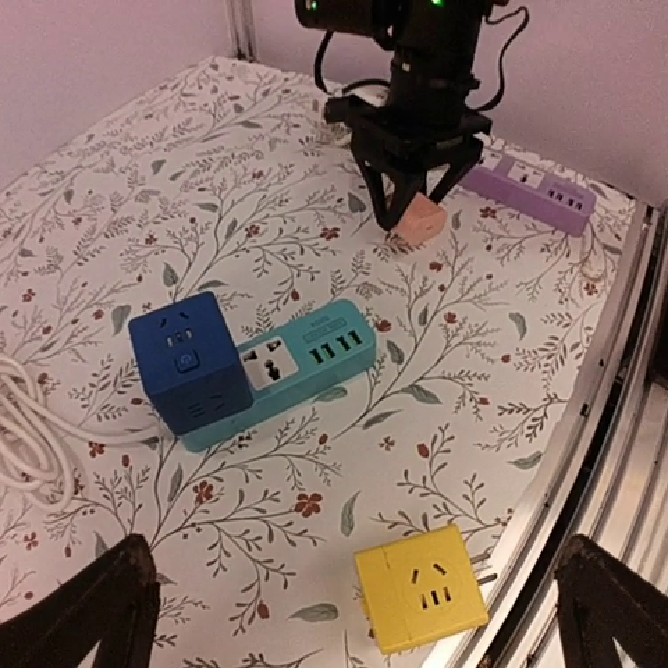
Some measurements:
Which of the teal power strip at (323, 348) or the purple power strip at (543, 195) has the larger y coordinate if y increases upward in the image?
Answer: the purple power strip
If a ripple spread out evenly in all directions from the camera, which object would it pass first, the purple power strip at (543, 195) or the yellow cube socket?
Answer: the yellow cube socket
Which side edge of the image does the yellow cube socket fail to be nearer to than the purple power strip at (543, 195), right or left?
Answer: right
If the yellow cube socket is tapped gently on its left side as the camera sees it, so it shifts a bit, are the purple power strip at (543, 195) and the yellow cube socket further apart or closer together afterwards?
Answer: closer together
